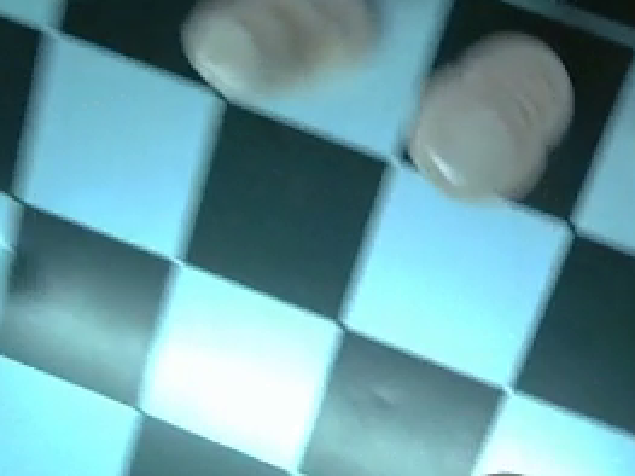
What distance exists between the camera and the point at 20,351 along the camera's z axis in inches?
7.57

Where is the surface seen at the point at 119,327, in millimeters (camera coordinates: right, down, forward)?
(-35, 16, 184)

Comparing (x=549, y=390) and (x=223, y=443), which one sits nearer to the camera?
(x=549, y=390)

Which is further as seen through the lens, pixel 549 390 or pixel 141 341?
pixel 141 341

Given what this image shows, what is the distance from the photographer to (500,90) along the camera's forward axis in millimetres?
107

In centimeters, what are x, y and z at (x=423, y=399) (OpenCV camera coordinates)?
(1.9, 2.9, 16.9)

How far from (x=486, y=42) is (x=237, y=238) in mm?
56

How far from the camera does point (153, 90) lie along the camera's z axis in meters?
0.169

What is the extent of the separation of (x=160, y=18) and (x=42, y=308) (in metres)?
0.060

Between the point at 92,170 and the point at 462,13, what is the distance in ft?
0.235

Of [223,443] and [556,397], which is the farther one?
[223,443]

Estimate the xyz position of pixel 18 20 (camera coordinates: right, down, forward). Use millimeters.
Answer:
(-50, -37, 173)

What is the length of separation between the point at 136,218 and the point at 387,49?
0.055 meters

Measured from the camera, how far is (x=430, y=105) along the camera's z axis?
108 millimetres

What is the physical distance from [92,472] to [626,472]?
0.103 m

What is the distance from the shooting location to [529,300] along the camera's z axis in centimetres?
15.8

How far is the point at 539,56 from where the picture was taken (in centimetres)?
13.9

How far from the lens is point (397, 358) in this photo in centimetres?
16.8

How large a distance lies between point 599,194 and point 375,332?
47 mm

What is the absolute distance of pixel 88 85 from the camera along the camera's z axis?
0.172 meters

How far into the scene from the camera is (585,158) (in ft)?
0.486
